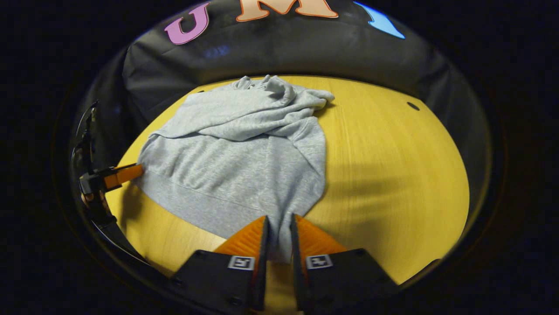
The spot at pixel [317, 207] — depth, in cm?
15.4

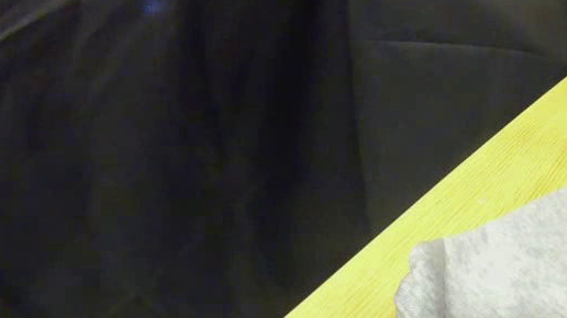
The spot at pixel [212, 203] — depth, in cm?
50.6

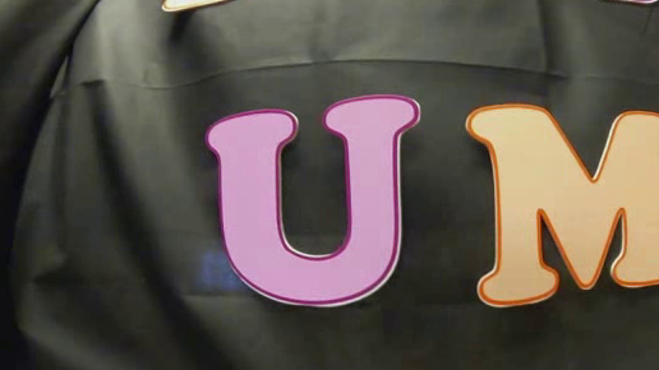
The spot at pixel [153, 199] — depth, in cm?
61.8

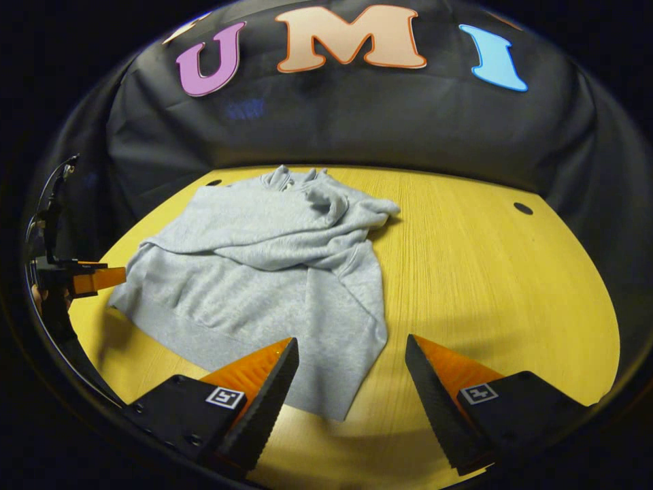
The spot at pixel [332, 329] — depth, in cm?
20.0

